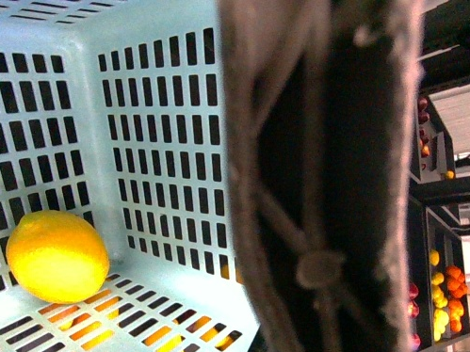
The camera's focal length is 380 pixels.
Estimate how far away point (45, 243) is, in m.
0.265
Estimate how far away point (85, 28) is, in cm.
29.0
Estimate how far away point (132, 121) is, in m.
0.308
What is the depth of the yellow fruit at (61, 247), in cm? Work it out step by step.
Physical span ≈ 6.6 cm
Opposite edges: (37, 297), (77, 217)
Span in the image = sqrt((77 - 37)^2 + (297 - 217)^2) = 89 px
Distance from the camera = focal length * physical span / span in the image = 380 * 6.6 / 89 = 28.2 cm
